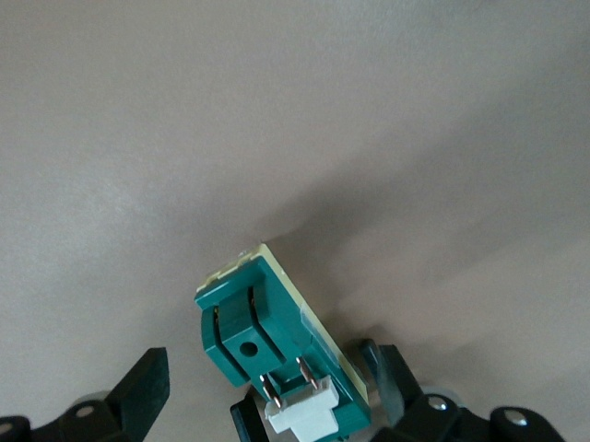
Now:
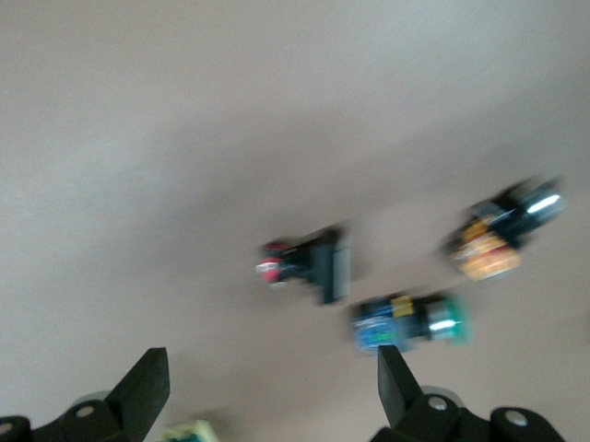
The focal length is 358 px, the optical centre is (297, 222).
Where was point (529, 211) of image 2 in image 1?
out of view
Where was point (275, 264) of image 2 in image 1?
out of view
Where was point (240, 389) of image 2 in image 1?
[311, 157]
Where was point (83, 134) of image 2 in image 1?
out of view
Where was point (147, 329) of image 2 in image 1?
[129, 68]
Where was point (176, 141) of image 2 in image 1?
out of view
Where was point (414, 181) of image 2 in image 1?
out of view
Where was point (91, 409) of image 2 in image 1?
on the gripper
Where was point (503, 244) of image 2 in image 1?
out of view
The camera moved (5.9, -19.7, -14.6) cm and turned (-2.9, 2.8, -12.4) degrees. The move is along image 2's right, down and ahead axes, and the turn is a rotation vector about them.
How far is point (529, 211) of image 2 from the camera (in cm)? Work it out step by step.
In image 1: out of view, so can't triangulate
Estimated depth ≈ 23.3 cm
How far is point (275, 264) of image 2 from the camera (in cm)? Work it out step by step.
In image 1: out of view, so can't triangulate
Estimated depth ≈ 26.5 cm
